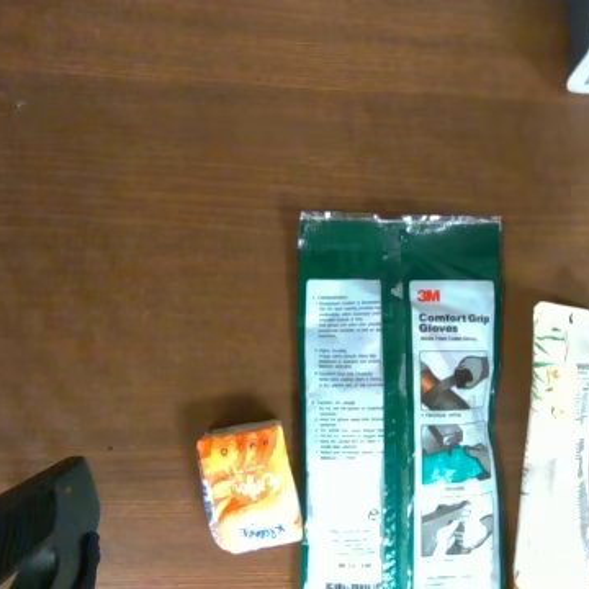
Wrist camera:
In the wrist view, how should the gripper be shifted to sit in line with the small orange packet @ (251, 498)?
Left by 69 mm, then down by 184 mm

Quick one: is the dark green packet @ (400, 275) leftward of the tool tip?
No

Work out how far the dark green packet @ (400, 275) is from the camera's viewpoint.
365 mm

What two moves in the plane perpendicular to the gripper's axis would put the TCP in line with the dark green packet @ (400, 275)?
Right by 25 mm, then down by 76 mm

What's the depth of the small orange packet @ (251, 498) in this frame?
327 mm

